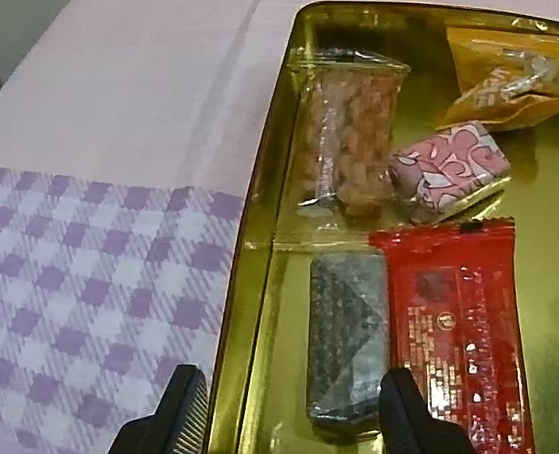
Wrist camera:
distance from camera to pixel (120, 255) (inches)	8.9
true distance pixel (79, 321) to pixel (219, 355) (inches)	3.9
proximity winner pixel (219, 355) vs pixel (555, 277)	pixel (219, 355)
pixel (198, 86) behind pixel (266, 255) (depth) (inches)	3.0
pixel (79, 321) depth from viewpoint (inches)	8.3
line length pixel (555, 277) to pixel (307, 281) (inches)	4.4
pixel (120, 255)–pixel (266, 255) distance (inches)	3.0
